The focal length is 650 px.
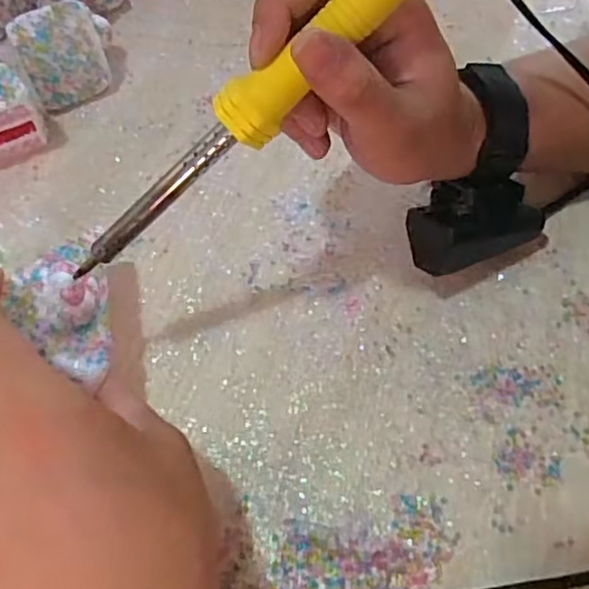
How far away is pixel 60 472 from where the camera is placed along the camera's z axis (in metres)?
0.228

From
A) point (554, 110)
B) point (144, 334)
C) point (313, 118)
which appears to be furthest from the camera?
point (144, 334)

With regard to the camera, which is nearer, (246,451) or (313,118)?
(313,118)

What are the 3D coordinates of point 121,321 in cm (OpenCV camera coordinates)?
(-9.2, 1.1, 35.7)

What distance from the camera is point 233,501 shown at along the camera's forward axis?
1.029 ft

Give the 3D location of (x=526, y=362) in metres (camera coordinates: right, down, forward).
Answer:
(0.113, 0.029, 0.334)

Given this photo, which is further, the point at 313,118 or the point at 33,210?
the point at 33,210

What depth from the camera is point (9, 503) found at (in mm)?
226

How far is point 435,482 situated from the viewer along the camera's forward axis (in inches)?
12.24

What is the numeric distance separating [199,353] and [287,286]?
2.30 inches

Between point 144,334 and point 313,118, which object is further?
point 144,334

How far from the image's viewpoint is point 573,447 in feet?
1.028

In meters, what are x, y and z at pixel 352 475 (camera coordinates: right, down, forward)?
(0.025, 0.075, 0.314)

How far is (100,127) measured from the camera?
433 mm

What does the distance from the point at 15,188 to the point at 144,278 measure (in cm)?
11.8

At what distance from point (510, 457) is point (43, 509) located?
0.195m

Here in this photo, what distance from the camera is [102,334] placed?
30.9 cm

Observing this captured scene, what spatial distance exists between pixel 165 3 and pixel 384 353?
13.92 inches

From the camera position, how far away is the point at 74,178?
0.410 metres

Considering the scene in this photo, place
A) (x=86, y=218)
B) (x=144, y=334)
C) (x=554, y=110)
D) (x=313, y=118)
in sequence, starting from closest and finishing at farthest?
(x=313, y=118) < (x=554, y=110) < (x=144, y=334) < (x=86, y=218)

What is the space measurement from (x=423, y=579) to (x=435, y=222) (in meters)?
0.150

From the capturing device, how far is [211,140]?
0.255m

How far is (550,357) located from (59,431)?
227mm
